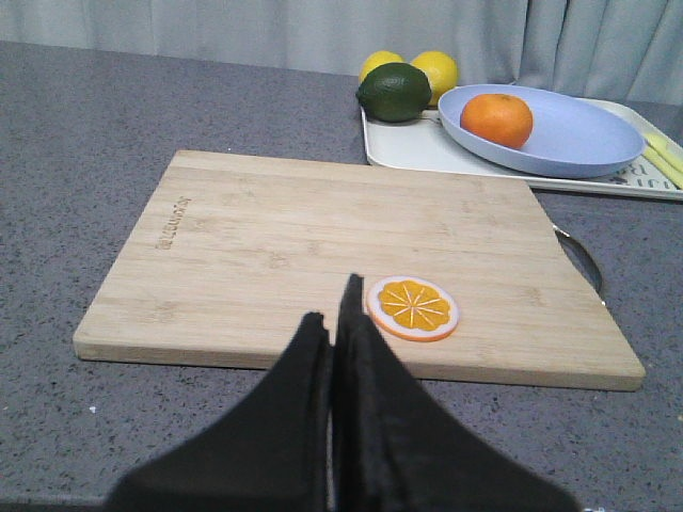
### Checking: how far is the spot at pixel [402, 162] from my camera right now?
I'd say 21.4 inches.

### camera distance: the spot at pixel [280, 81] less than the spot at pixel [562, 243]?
nope

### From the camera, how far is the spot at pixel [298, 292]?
Looks like 13.3 inches.

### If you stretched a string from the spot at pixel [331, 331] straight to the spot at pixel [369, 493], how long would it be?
About 9.7 inches.

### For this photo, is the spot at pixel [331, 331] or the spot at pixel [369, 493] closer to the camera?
The spot at pixel [369, 493], it seems.

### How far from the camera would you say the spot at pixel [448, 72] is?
Estimated at 25.8 inches.

